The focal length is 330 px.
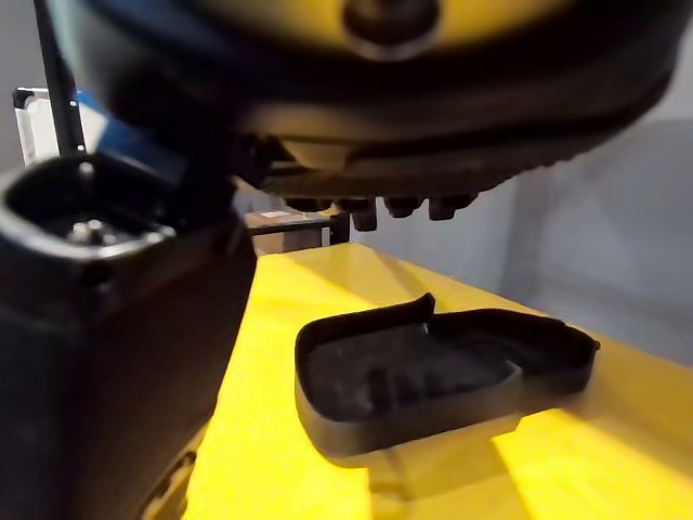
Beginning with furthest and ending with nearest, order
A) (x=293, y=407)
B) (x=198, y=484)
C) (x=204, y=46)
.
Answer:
(x=293, y=407)
(x=198, y=484)
(x=204, y=46)

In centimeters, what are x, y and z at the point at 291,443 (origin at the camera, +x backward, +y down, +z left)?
(-24.3, 13.2, 4.7)

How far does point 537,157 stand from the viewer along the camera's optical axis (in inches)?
2.43

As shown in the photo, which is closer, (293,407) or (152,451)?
(152,451)

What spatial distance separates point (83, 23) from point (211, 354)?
5.6cm

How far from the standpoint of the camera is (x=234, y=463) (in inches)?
8.88

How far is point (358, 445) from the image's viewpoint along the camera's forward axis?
22.6cm

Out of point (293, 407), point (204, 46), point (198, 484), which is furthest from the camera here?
point (293, 407)

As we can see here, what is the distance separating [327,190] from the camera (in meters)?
0.073

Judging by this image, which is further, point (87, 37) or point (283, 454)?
point (283, 454)

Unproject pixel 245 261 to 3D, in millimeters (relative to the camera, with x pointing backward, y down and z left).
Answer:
(-67, -1, 23)

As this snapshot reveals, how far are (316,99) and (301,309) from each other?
418mm

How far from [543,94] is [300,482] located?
0.799ft

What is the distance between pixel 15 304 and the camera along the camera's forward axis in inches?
1.58

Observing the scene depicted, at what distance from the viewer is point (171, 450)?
0.210 feet

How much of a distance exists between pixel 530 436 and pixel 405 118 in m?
0.298

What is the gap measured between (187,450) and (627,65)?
10.2 centimetres

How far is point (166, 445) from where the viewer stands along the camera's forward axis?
0.203 feet

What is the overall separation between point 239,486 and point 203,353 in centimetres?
19.9

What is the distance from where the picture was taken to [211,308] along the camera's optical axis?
6.1 centimetres

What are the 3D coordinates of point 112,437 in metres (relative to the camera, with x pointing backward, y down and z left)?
(-0.051, 0.027, 0.038)

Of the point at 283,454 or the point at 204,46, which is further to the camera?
the point at 283,454

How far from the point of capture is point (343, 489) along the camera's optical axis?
210 millimetres
